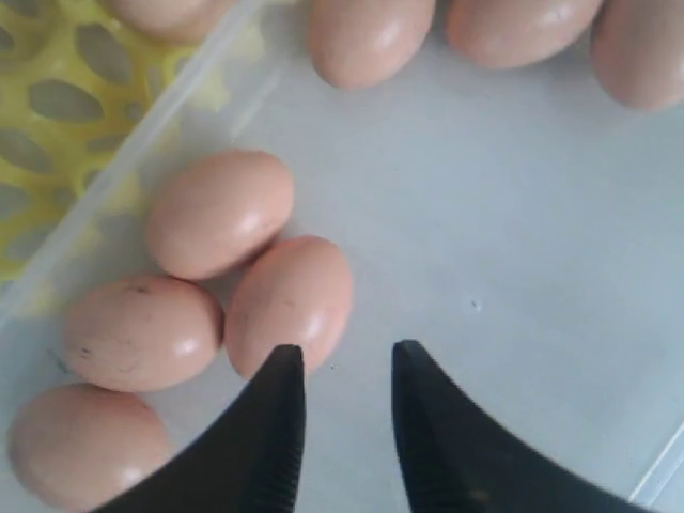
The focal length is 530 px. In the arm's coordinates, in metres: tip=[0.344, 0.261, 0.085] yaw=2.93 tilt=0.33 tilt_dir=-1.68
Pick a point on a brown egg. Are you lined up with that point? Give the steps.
Brown egg: pixel (289, 306)
Going straight down, the gripper lands at: (347, 326)
Offset right in the picture: about -0.019 m
Offset up in the picture: about 0.009 m
Picture right, in the arm's axes = (cos(yaw), sin(yaw)) = (cos(2.93), sin(2.93)) = (-0.978, 0.210)
Picture up, in the arm's axes = (-sin(yaw), cos(yaw)) = (-0.210, -0.978)
Move = offset right * picture right + offset up * picture up = -0.019 * (-0.978, 0.210) + 0.009 * (-0.210, -0.978) = (0.017, -0.013) m
New position = tip + move = (0.344, 0.261) + (0.017, -0.013) = (0.361, 0.248) m
Distance to move = sqrt(0.017^2 + (-0.013)^2) = 0.021 m
Lined up (within 0.02 m)? 0.021 >= 0.02, so no
